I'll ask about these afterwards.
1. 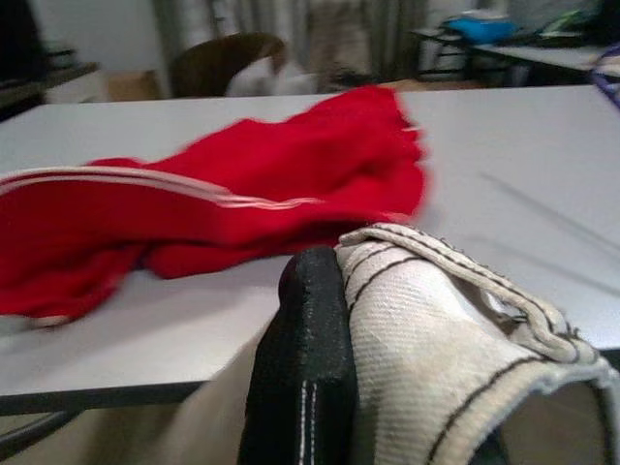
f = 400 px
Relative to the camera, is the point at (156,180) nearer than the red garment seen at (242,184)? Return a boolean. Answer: True
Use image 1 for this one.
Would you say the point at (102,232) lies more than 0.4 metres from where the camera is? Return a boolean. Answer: False
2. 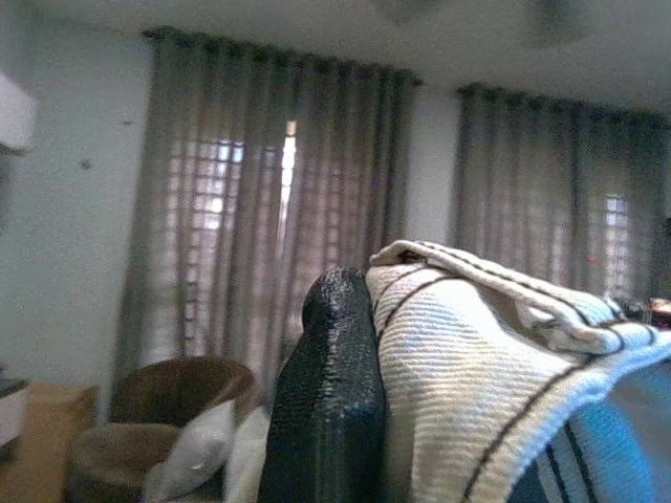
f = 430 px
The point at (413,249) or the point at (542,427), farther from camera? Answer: That's the point at (413,249).
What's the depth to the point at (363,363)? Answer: Its depth is about 0.065 metres.
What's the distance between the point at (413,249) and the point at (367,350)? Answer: Just about 0.034 metres.
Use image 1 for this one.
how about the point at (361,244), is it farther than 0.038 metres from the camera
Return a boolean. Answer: True
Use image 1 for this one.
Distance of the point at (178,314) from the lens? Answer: Somewhere near 0.269 metres.
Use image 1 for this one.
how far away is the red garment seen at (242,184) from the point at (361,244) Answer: About 0.245 metres.
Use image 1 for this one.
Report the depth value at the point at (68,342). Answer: Estimated at 0.251 metres.
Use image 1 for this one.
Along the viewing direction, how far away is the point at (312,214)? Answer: The camera is 0.290 metres from the point at (312,214).
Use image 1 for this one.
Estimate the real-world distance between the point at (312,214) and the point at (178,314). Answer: Roughly 0.116 metres.
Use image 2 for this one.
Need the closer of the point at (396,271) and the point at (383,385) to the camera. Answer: The point at (383,385) is closer to the camera.
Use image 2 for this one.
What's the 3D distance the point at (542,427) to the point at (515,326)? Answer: Straight line: 0.019 metres.
